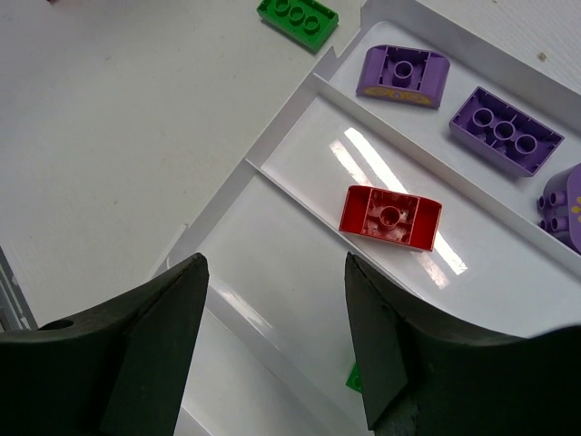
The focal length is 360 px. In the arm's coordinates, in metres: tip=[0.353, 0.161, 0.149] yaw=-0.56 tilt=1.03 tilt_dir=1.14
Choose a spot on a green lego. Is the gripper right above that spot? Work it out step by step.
Green lego: pixel (305, 20)
Where the gripper would land: (319, 266)
Error right in the image ~ -0.008 m
Error up in the image ~ 0.201 m
Image right, in the arm's axes = (cos(yaw), sin(yaw)) = (cos(-0.56), sin(-0.56)) = (0.847, -0.531)
Image up, in the arm's axes = (-sin(yaw), cos(yaw)) = (0.531, 0.847)
Move = error right * image right + error up * image up = -0.008 * (0.847, -0.531) + 0.201 * (0.531, 0.847) = (0.100, 0.174) m
Goal = tip + move = (0.353, 0.161) + (0.100, 0.174) = (0.453, 0.335) m
Distance to move = sqrt(0.100**2 + 0.174**2) = 0.201 m
Lined up (within 0.02 m)? 0.201 >= 0.02, so no
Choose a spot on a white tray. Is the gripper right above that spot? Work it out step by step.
White tray: pixel (495, 272)
Where the gripper would land: (319, 266)
Error right in the image ~ 0.125 m
Error up in the image ~ -0.003 m
Image right, in the arm's axes = (cos(yaw), sin(yaw)) = (cos(-0.56), sin(-0.56)) = (0.847, -0.531)
Image up, in the arm's axes = (-sin(yaw), cos(yaw)) = (0.531, 0.847)
Move = error right * image right + error up * image up = 0.125 * (0.847, -0.531) + (-0.003) * (0.531, 0.847) = (0.104, -0.069) m
Goal = tip + move = (0.353, 0.161) + (0.104, -0.069) = (0.457, 0.092) m
Distance to move = sqrt(0.104**2 + (-0.069)**2) = 0.125 m
Lined up (within 0.02 m)? 0.125 >= 0.02, so no
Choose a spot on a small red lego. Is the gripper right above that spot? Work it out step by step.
Small red lego: pixel (379, 213)
Where the gripper would land: (319, 266)
Error right in the image ~ 0.046 m
Error up in the image ~ 0.034 m
Image right, in the arm's axes = (cos(yaw), sin(yaw)) = (cos(-0.56), sin(-0.56)) = (0.847, -0.531)
Image up, in the arm's axes = (-sin(yaw), cos(yaw)) = (0.531, 0.847)
Move = error right * image right + error up * image up = 0.046 * (0.847, -0.531) + 0.034 * (0.531, 0.847) = (0.057, 0.004) m
Goal = tip + move = (0.353, 0.161) + (0.057, 0.004) = (0.410, 0.165) m
Distance to move = sqrt(0.057**2 + 0.004**2) = 0.057 m
Lined up (within 0.02 m)? 0.057 >= 0.02, so no
